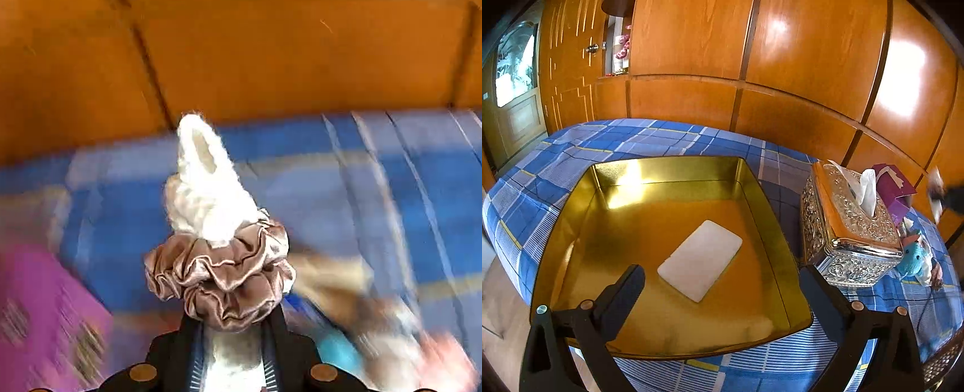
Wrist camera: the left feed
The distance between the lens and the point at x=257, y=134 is 40.0cm.
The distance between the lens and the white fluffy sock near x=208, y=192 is 10.6cm.
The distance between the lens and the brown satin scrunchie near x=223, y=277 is 9.9cm.
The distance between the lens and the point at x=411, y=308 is 25.9cm.
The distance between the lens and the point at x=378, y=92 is 40.6cm.
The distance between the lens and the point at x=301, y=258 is 26.1cm.
